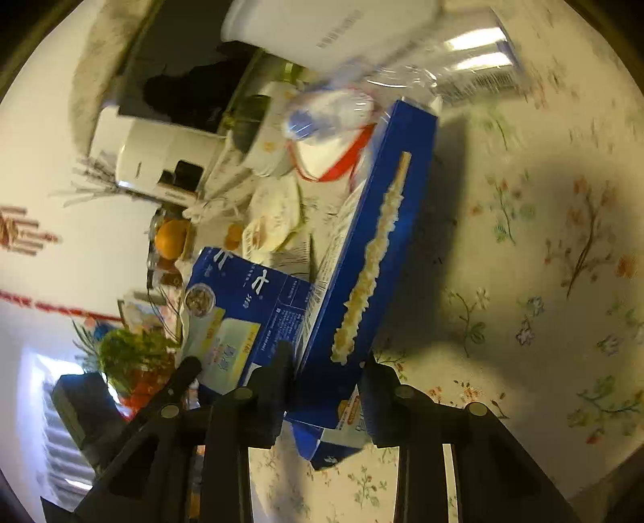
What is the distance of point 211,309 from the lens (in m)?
0.20

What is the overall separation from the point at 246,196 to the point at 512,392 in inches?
23.55

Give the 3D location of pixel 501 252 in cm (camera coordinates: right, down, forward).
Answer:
(9.1, -1.6, 10.2)

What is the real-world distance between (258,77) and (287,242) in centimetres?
35.5

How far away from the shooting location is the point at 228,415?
0.219ft

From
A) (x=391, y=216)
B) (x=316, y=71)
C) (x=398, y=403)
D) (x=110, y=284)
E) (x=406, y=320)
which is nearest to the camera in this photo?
(x=398, y=403)

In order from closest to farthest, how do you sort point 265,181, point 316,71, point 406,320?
point 406,320 < point 316,71 < point 265,181

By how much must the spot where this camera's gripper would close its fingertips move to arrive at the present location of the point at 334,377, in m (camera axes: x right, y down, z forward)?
(0.003, 0.002, -0.033)

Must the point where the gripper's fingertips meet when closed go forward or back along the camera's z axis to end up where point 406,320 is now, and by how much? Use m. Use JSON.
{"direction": "forward", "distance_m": 0.021}

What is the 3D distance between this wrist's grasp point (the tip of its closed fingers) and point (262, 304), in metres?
0.10

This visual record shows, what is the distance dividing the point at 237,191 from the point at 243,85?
26.1cm

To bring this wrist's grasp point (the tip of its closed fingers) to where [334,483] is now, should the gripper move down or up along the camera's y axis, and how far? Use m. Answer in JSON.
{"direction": "down", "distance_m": 0.143}

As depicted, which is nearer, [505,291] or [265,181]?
[505,291]

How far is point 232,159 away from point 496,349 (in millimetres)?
570

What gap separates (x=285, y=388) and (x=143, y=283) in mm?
1309

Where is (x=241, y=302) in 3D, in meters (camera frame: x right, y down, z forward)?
(-0.073, 0.018, 0.211)

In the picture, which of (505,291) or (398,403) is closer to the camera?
(398,403)

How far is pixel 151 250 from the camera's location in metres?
0.76

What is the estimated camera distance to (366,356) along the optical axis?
0.10 meters

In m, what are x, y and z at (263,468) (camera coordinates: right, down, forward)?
(-0.087, 0.271, 0.280)

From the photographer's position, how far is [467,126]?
120 millimetres

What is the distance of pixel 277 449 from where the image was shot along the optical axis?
0.841ft

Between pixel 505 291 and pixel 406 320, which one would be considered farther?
pixel 406 320

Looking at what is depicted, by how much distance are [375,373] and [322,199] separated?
21.3 centimetres

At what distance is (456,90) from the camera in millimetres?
125

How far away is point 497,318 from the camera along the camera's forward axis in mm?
100

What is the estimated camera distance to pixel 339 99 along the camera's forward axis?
0.22 m
